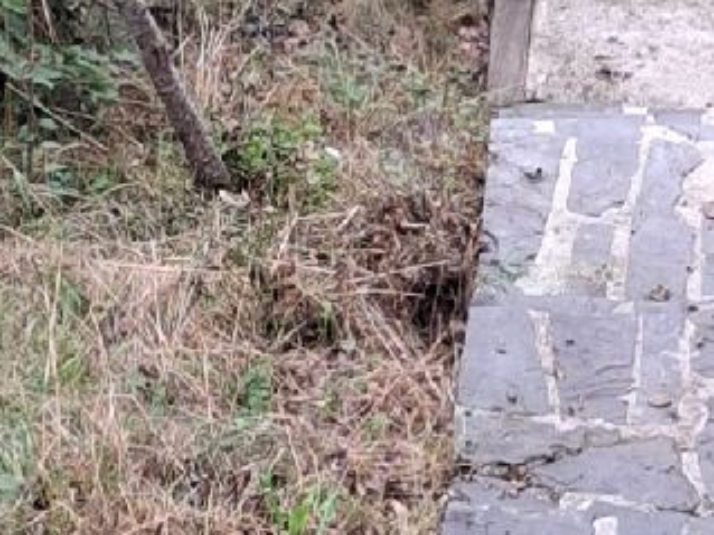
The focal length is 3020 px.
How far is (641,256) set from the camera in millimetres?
6240

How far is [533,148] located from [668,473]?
1.40 metres

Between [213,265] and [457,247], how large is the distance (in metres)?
0.62

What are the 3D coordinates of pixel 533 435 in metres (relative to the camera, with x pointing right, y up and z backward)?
(0.33, -0.31, -5.55)

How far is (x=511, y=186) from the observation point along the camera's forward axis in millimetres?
6499

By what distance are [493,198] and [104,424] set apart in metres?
1.43

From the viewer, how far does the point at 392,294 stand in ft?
20.2

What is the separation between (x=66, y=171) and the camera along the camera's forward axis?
6.12m

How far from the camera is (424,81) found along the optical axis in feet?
22.9

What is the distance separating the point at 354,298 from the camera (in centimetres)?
601

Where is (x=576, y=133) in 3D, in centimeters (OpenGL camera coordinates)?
(49, 30, -675)

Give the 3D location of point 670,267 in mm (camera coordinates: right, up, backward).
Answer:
(646, 0, -6189)

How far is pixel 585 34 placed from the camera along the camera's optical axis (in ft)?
23.8

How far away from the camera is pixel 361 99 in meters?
6.76

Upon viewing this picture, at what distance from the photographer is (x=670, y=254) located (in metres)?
6.24
